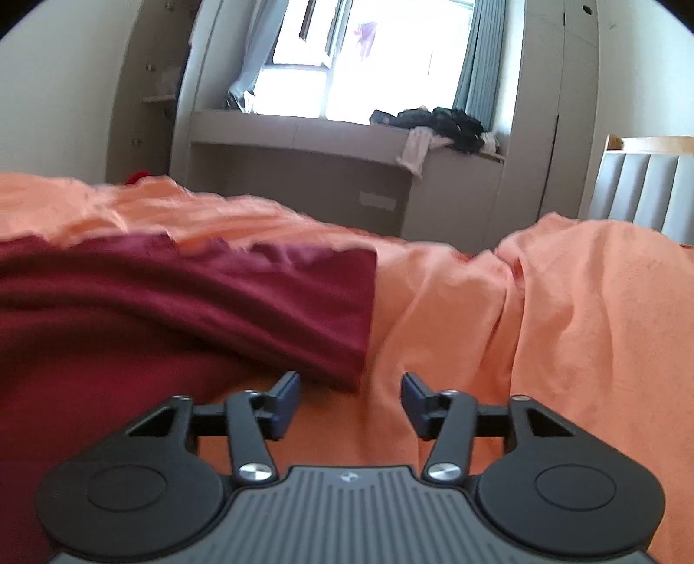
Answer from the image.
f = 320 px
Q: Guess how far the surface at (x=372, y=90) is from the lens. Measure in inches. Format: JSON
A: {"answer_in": 80.2}
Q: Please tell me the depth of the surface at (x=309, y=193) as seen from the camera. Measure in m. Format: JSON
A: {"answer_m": 2.188}
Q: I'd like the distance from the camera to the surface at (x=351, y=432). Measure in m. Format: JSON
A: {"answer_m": 0.176}
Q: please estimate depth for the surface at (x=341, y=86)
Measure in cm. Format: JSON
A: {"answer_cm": 204.7}
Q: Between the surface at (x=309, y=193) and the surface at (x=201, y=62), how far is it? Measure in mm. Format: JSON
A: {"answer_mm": 1217}
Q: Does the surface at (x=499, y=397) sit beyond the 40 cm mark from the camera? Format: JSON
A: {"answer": false}
